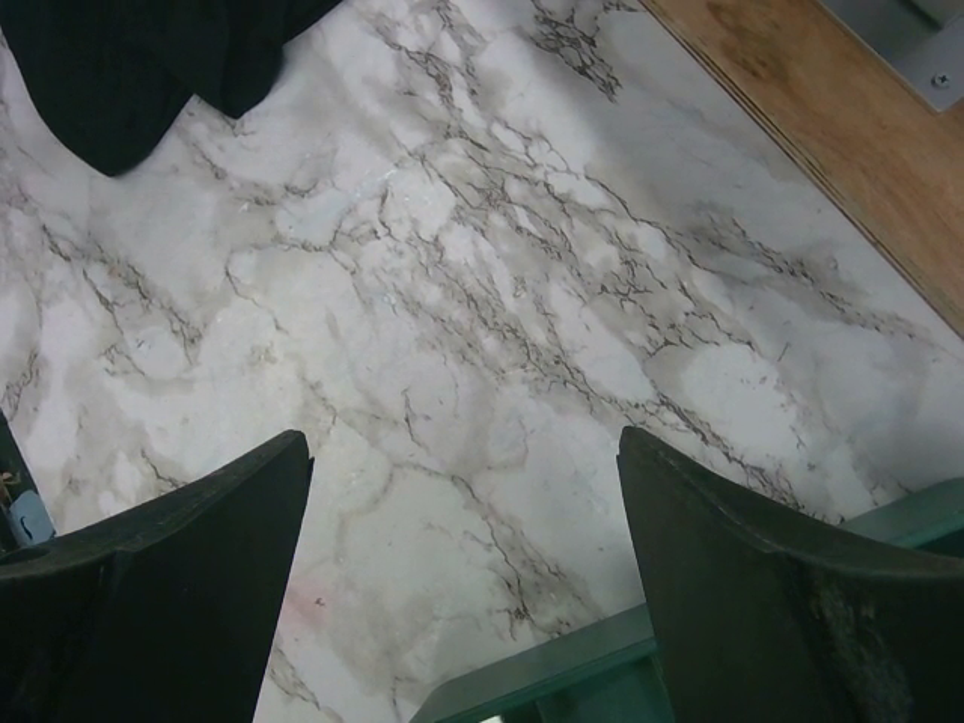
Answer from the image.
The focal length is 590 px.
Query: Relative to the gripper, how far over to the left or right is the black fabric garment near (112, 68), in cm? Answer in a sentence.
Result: The lateral shift required before the jaws line up with the black fabric garment near (112, 68) is 21.3 centimeters to the left.
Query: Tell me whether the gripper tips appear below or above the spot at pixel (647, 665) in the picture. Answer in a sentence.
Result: The gripper tips appear above the spot at pixel (647, 665) in the picture.
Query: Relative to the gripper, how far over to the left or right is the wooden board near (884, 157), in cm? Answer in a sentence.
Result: The lateral shift required before the jaws line up with the wooden board near (884, 157) is 20.4 centimeters to the right.
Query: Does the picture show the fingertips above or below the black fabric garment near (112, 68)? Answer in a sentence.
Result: The fingertips appear below the black fabric garment near (112, 68) in the picture.
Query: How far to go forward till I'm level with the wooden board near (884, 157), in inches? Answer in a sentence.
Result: The remaining forward travel before the fingers are even with the wooden board near (884, 157) is 7.1 inches.
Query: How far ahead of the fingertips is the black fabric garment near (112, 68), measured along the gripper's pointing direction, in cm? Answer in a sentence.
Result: Counting only the direction the gripper points, the black fabric garment near (112, 68) is ahead of the jaw tips by 27.8 centimeters.
